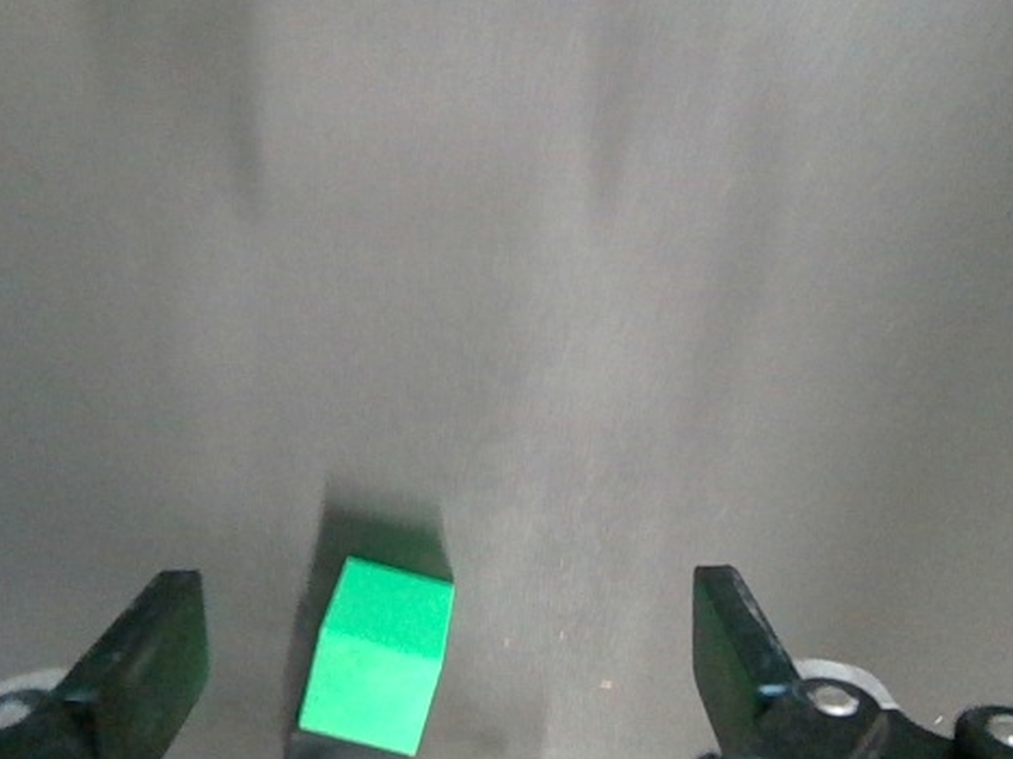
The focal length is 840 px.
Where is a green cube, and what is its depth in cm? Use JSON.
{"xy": [379, 649], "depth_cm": 23.1}
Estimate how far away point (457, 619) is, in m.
0.275
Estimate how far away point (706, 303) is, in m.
0.239
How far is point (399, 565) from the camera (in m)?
0.269
